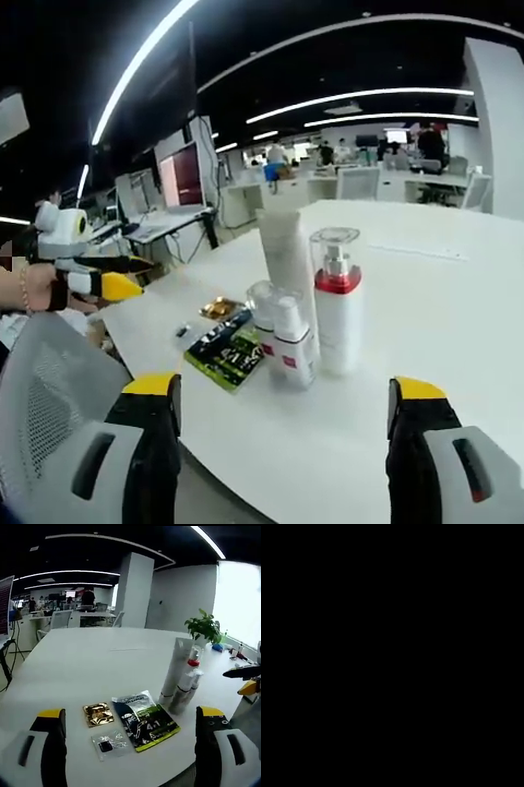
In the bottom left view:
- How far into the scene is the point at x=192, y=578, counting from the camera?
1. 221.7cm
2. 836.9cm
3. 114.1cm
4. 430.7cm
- 1
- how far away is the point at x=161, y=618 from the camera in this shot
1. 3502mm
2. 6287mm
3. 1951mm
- 1
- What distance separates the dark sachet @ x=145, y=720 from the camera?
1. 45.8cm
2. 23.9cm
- 2
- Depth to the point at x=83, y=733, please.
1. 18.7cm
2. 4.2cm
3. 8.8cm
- 1
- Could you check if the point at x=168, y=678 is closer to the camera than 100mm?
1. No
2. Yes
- 1
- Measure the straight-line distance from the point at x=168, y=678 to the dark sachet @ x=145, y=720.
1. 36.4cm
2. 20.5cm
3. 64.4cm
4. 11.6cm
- 4
